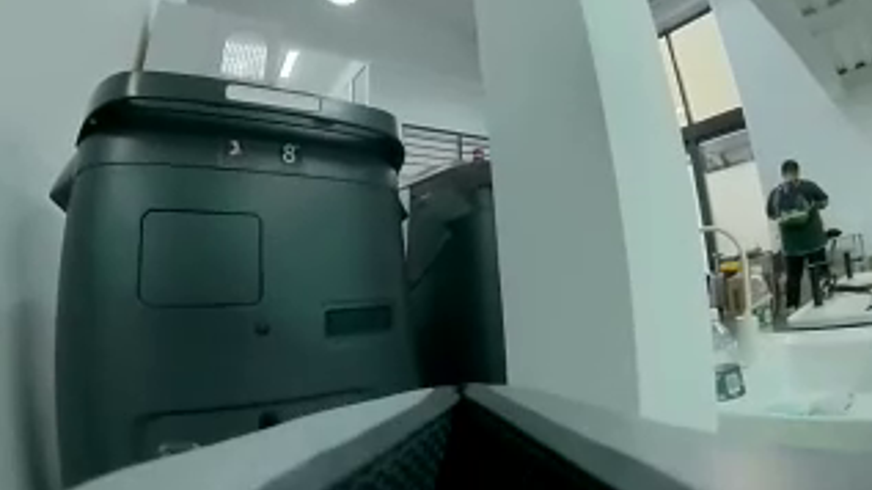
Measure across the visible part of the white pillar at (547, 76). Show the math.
True span: about 28.7 cm
Endpoints: (484, 83), (662, 65)
Apparent span = sqrt((662 - 484)^2 + (83 - 65)^2) = 179 px
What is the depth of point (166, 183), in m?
0.47
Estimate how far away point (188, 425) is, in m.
0.42
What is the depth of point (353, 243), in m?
0.61
